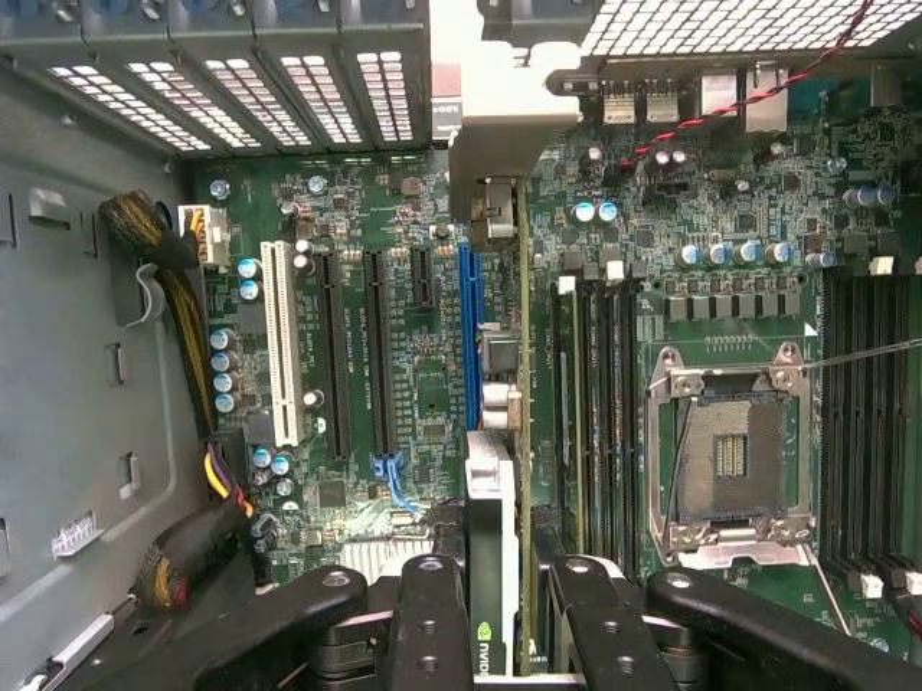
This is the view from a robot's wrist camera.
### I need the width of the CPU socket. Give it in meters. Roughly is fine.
roughly 0.08 m

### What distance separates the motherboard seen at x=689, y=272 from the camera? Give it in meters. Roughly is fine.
roughly 0.25 m

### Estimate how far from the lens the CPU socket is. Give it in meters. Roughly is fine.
roughly 0.26 m

